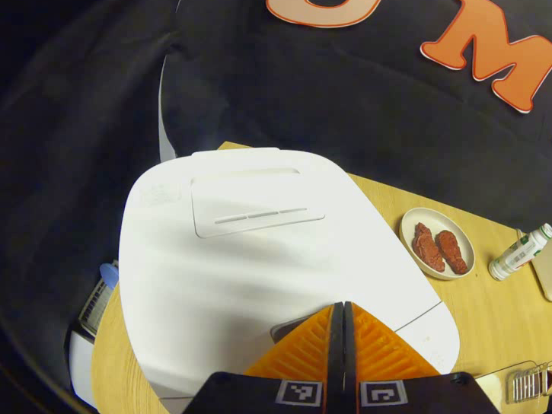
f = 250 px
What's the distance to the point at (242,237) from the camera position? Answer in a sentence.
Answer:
The distance from the camera to the point at (242,237) comes out to 19.2 cm.
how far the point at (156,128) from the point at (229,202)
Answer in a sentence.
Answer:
The distance from the point at (156,128) to the point at (229,202) is 73.8 cm.
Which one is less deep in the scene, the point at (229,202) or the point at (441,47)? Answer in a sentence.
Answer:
Weighing the point at (229,202) against the point at (441,47) for camera distance, the nearer is the point at (229,202).
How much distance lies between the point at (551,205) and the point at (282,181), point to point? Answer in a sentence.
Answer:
The distance from the point at (551,205) to the point at (282,181) is 96.3 cm.
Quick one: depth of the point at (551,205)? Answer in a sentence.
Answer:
The distance between the lens and the point at (551,205) is 43.4 cm.
